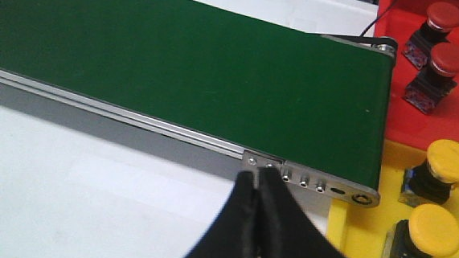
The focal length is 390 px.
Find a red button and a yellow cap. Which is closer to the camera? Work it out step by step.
Red button: pixel (445, 15), depth ≈ 42.8 cm
Yellow cap: pixel (435, 230), depth ≈ 28.5 cm
Compare the depths: 28.5 < 42.8
Closer to the camera: yellow cap
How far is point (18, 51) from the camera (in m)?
0.36
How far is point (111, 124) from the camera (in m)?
0.40
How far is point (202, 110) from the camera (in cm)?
33.9
